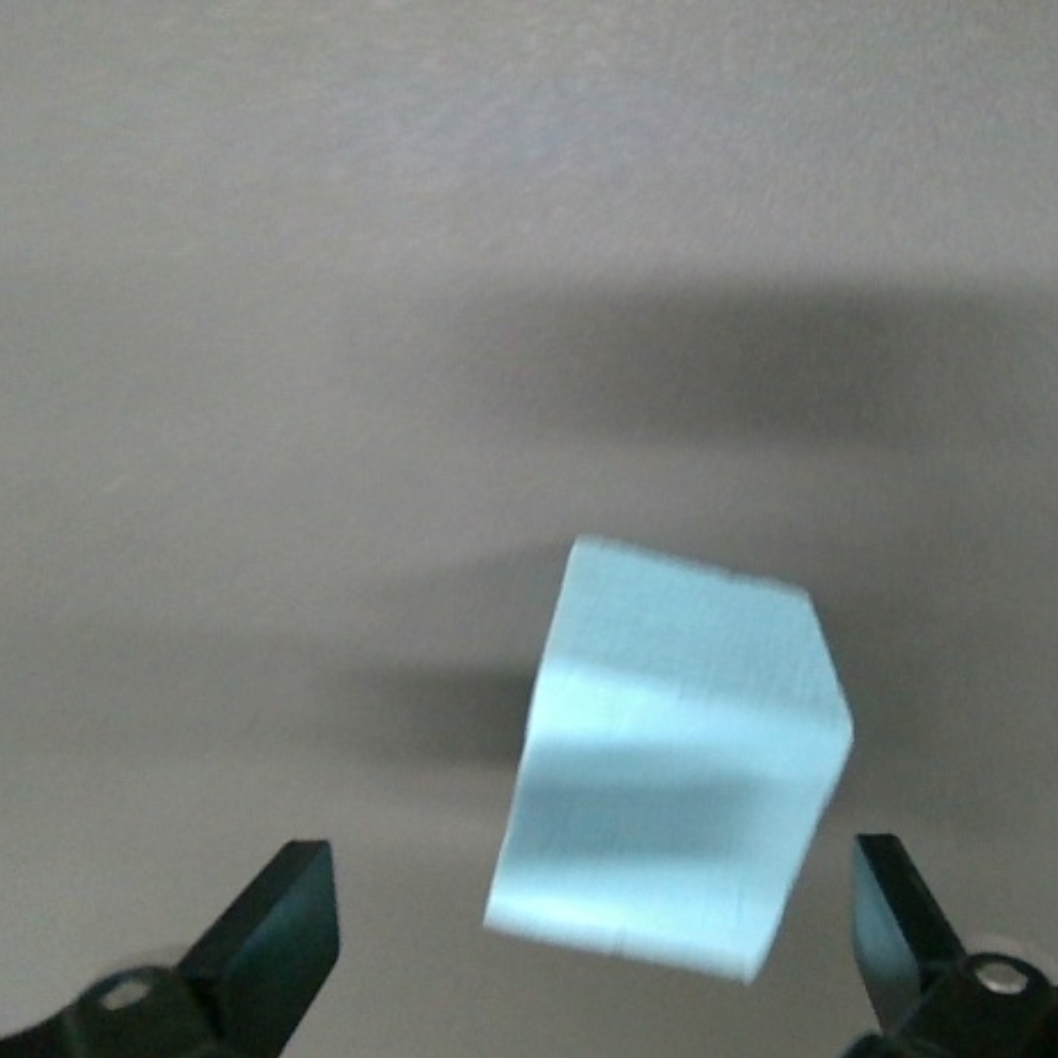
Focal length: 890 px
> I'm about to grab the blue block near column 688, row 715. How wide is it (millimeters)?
Around 55 millimeters, I'd say.
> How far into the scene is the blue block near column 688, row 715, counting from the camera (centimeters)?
15.4 centimeters.
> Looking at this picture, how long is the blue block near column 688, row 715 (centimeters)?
I'd guess 8.3 centimeters.
